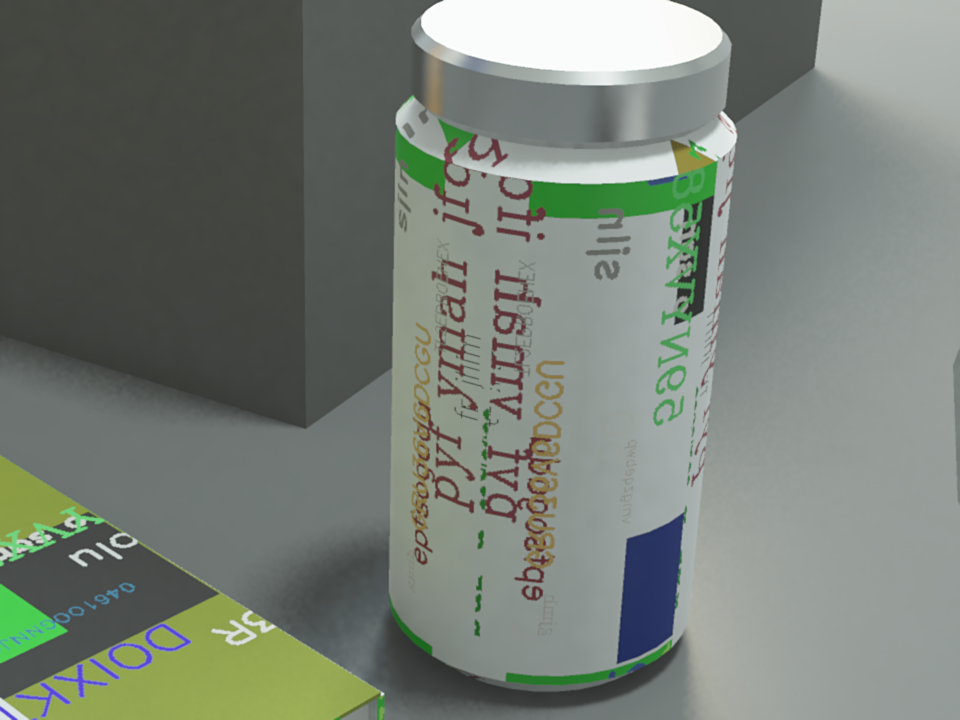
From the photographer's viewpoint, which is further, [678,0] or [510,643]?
[678,0]

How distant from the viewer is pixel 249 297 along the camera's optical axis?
498mm

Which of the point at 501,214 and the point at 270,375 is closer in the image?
the point at 501,214

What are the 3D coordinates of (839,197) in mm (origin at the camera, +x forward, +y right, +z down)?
(678, 131, -59)

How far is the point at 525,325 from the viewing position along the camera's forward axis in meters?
0.358

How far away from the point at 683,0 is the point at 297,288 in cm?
24.3

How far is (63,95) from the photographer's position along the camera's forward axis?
1.652 ft

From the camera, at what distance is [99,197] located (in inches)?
20.12

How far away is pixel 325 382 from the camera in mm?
509

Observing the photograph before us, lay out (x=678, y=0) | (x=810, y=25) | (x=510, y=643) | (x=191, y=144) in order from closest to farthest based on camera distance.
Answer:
1. (x=510, y=643)
2. (x=191, y=144)
3. (x=678, y=0)
4. (x=810, y=25)

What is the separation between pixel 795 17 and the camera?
783 mm

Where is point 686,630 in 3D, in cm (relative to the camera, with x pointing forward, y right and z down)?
(42.5, 4.7, 6.2)

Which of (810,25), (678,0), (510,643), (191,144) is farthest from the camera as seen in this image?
(810,25)

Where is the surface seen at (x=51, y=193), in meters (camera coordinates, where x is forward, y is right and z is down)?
(0.519, -0.119, -0.046)

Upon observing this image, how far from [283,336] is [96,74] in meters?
0.085

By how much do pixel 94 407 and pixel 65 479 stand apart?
0.040 metres

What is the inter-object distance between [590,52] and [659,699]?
14.1cm

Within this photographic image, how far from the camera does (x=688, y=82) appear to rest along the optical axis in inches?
13.68

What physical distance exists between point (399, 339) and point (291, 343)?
0.384 feet

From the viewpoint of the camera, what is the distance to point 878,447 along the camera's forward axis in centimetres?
50.7

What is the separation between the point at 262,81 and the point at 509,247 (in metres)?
0.140

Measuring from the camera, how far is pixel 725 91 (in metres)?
0.363

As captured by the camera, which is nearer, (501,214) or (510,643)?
(501,214)
